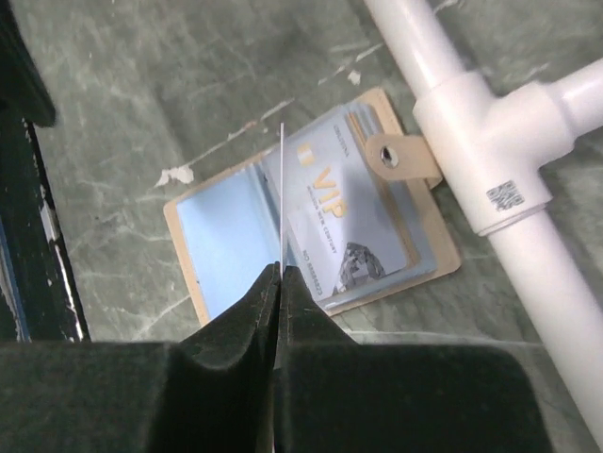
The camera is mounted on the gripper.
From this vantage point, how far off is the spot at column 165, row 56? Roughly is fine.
11 inches
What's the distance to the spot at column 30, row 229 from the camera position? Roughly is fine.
13 inches
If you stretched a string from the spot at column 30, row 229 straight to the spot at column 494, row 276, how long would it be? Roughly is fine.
14 inches
